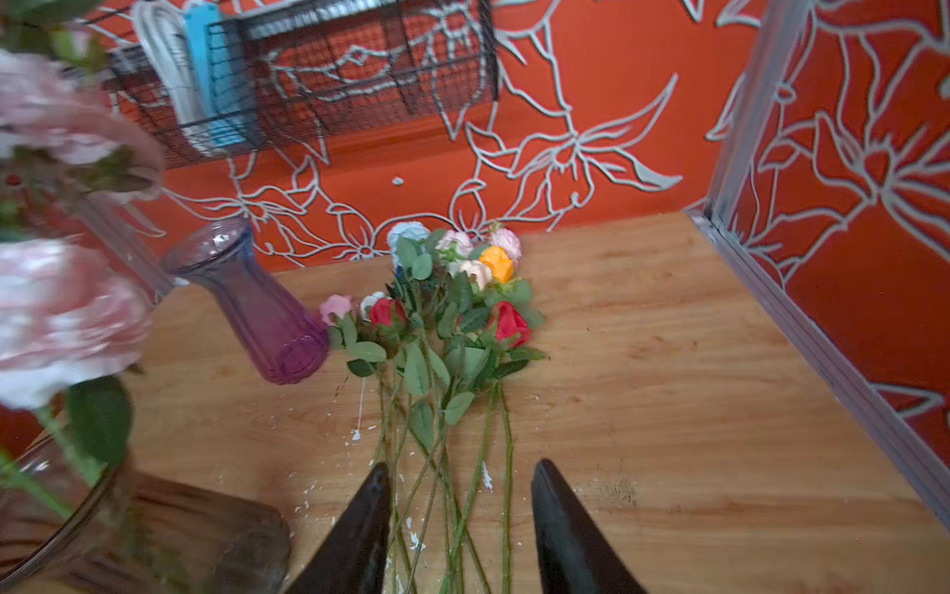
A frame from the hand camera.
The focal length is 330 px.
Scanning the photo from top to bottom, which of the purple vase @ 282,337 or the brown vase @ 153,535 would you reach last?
the brown vase

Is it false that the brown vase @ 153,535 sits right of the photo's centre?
yes

